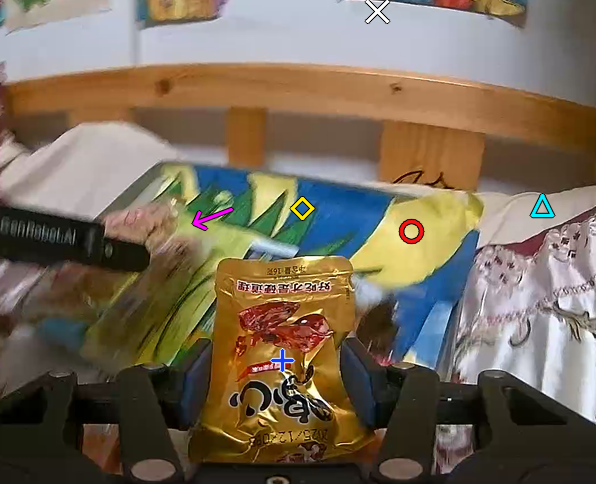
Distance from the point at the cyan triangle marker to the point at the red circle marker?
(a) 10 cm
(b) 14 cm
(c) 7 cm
b
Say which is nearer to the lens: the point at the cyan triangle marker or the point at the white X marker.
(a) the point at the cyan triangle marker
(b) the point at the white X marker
a
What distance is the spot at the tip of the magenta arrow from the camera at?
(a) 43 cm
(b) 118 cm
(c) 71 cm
a
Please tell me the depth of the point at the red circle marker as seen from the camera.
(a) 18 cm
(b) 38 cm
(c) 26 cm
b
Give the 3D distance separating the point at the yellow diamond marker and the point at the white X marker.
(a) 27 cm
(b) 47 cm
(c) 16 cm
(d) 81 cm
a
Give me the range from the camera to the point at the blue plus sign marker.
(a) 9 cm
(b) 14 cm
b
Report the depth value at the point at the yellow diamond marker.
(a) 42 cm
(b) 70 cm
a
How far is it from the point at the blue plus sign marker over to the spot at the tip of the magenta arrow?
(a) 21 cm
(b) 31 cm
b
